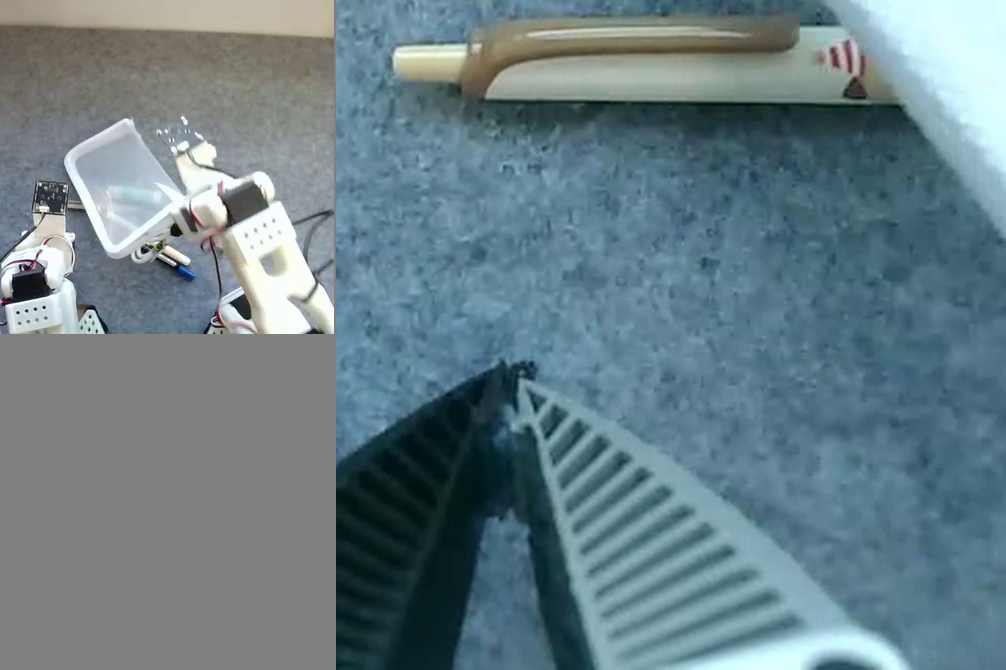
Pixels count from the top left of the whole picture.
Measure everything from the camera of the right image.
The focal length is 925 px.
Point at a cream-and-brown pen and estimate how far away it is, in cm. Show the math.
Pixel: (640, 62)
Opposite edges: (645, 102), (646, 18)
Size in pixels = sqrt((646 - 645)**2 + (102 - 18)**2) = 84 px
Actual size ~ 1.5 cm
Depth = focal length * actual size / size in pixels = 925 * 1.5 / 84 = 16.5 cm
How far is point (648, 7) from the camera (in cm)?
17.8
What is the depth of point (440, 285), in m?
0.18
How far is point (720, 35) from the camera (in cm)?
15.9
